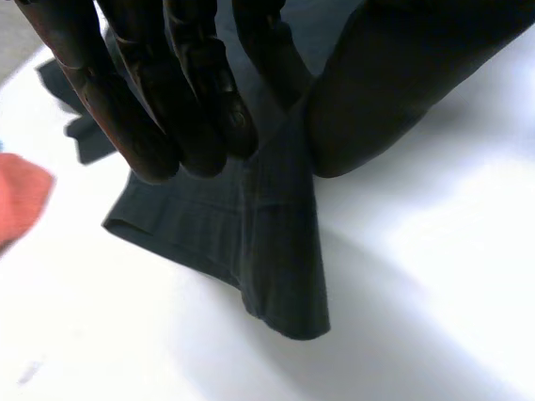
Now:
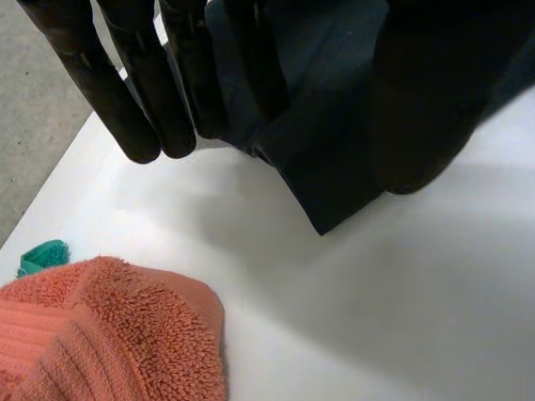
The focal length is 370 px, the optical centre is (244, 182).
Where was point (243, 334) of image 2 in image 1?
[56, 193]
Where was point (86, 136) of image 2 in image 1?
[29, 69]
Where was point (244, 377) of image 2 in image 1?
[50, 206]
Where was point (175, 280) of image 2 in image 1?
[38, 170]
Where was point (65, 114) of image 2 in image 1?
[17, 47]
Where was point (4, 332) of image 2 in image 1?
out of view
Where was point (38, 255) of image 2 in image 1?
out of view
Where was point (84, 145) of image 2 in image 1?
[26, 76]
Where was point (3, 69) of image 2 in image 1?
out of view
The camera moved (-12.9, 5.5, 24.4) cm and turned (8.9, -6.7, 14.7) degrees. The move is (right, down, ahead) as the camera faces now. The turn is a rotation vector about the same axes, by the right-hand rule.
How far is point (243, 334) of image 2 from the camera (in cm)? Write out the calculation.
Same point in image 1: (56, 193)
Lens distortion: small
With the camera's turn undone = (56, 193) rotated by (-8.9, 6.7, -14.7) degrees = (119, 290)
Disparity in x = 119 − 243 = -124 px
Pixels from centre = 119 − 244 = -125 px
Depth = (focal length × move right − pixels from centre × move ahead) ÷ disparity = (370 × (-12.9) − (-125) × 24.4) ÷ (-124) = (-4773 − (-3050)) ÷ (-124) = -1723 ÷ (-124) = 13.9 cm
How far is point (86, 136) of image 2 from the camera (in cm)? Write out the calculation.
Same point in image 1: (29, 69)
Lens distortion: small
With the camera's turn undone = (29, 69) rotated by (-8.9, 6.7, -14.7) degrees = (75, 181)
Disparity in y = 181 − 136 = 45 px
Pixels from centre = 181 − 182 = -1 px
Depth = (focal length × move down − pixels from centre × move ahead) ÷ disparity = (370 × 5.5 − (-1) × 24.4) ÷ 45 = (2035 − (-24.4)) ÷ 45 = 2059.4 ÷ 45 = 45.8 cm
